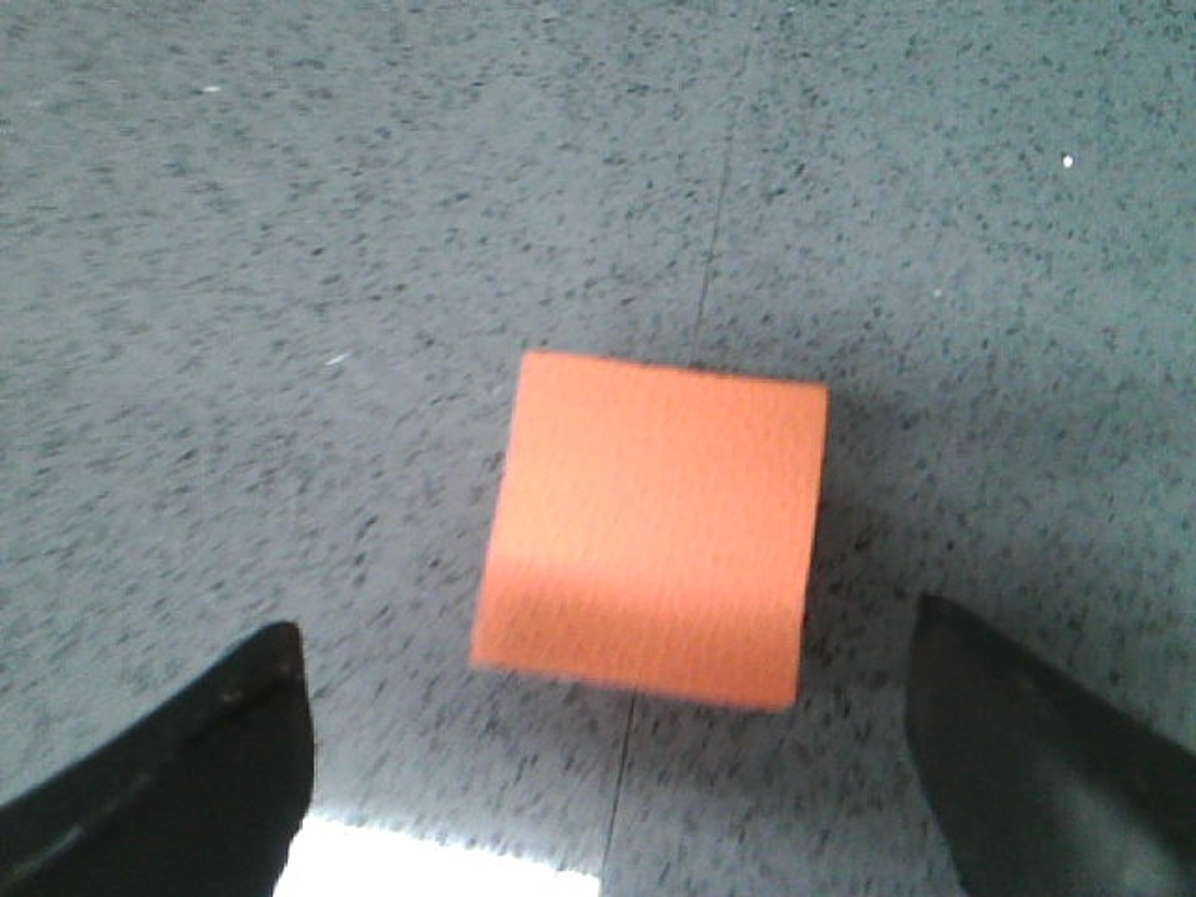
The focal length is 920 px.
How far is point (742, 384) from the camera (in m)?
0.180
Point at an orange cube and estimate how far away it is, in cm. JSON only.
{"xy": [654, 533], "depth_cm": 17.2}
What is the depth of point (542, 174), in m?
0.260
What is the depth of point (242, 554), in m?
0.237
